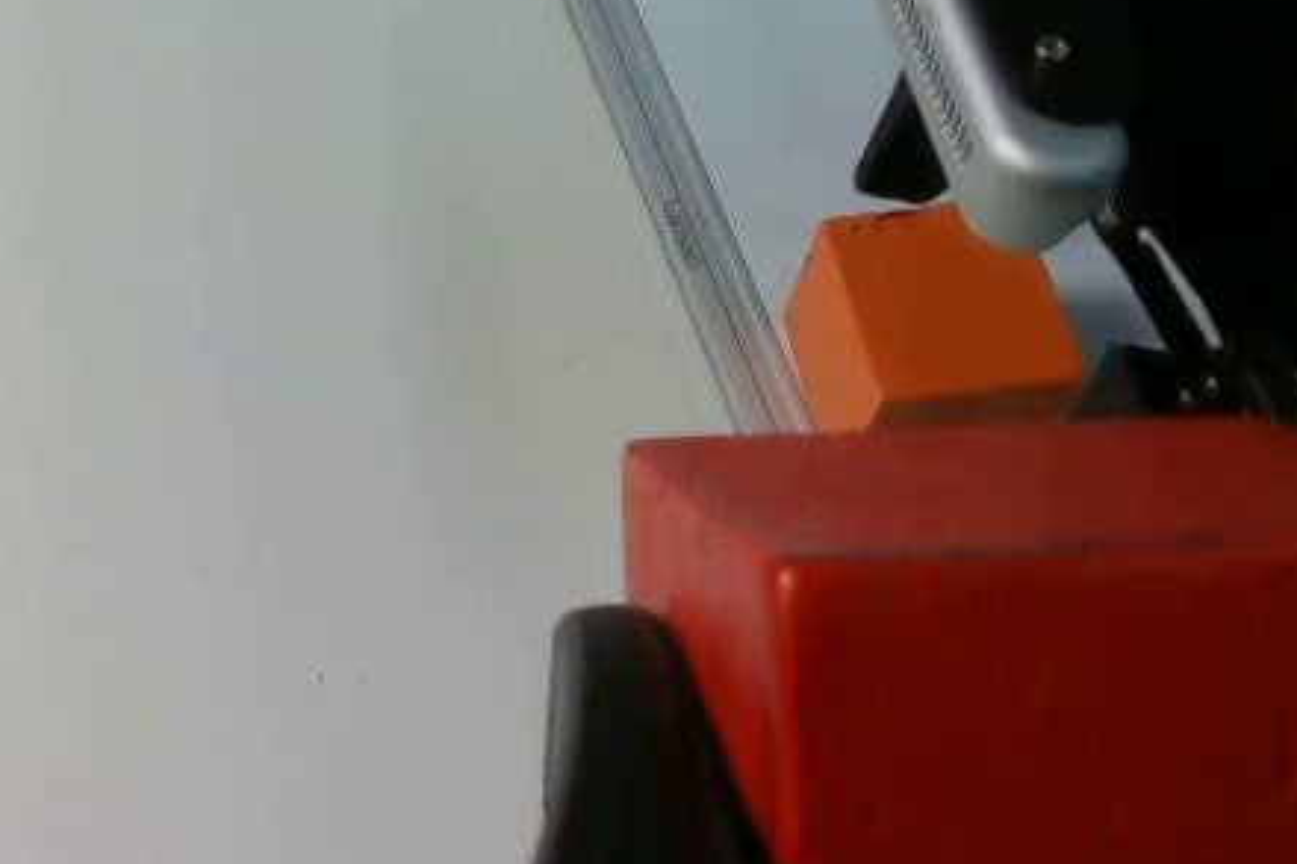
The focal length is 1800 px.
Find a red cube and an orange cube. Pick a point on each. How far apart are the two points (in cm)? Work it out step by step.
Red cube: pixel (1024, 664), depth ≈ 9.3 cm
Orange cube: pixel (930, 319), depth ≈ 42.0 cm
Gap in the image plane ≈ 9.3 cm
Depth gap = 42.0 - 9.3 = 32.7 cm
Straight-line distance = sqrt(gap in the image plane^2 + depth gap^2) = sqrt(9.3^2 + 32.7^2) = 34.0 cm
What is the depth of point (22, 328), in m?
0.477
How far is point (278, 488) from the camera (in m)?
0.454
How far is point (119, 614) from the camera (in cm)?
43.6
